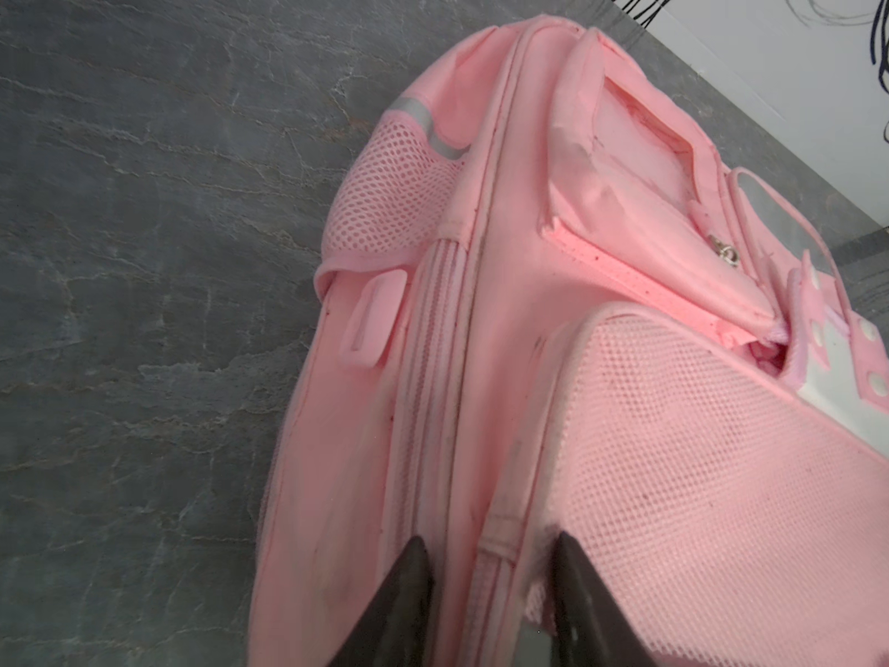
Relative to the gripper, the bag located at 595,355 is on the right.
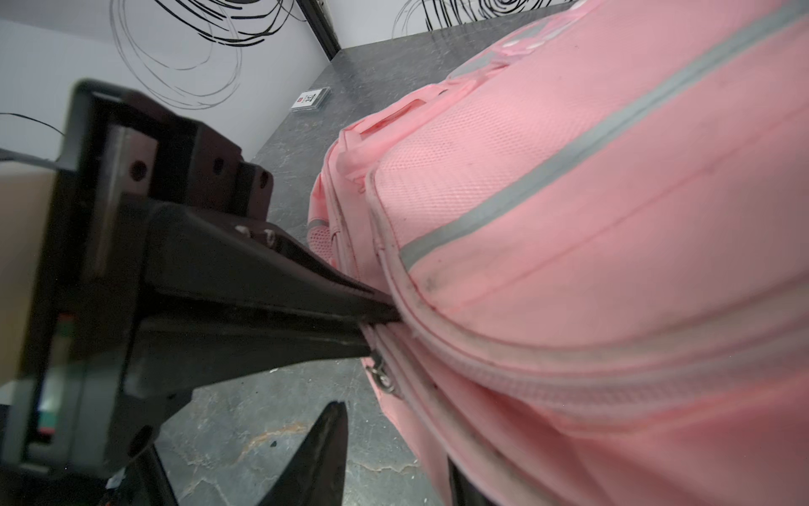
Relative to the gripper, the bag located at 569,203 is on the right.
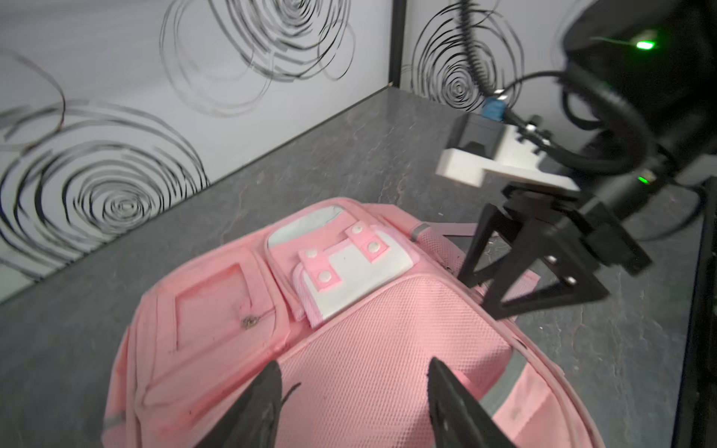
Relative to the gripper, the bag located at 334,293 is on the left.
